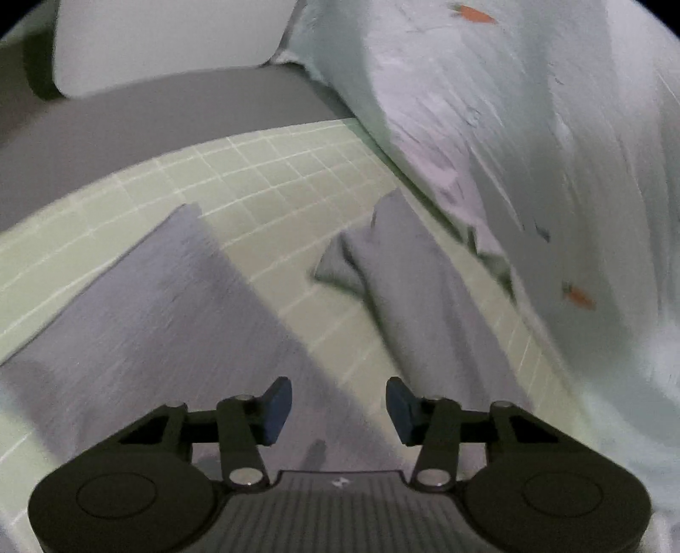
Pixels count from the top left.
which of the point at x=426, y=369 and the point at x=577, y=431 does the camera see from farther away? Ranking the point at x=426, y=369 and the point at x=577, y=431 by depth, the farther comes out as the point at x=577, y=431.
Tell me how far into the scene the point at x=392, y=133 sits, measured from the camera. Looking through the camera, the point at x=392, y=133 is about 41 cm away.
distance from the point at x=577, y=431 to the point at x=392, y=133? From the point at x=577, y=431 to the point at x=392, y=133 it is 64 cm.
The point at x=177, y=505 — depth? In camera coordinates, the point at x=177, y=505 has a depth of 5 cm.
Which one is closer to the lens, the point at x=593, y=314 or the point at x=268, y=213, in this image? In the comparison between the point at x=593, y=314 and the point at x=268, y=213, the closer to the camera is the point at x=268, y=213.
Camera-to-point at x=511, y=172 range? The camera sees the point at x=511, y=172 at a depth of 39 cm.
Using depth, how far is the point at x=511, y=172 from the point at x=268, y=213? Measured point to point, the point at x=511, y=172 and the point at x=268, y=213 are 35 cm apart.
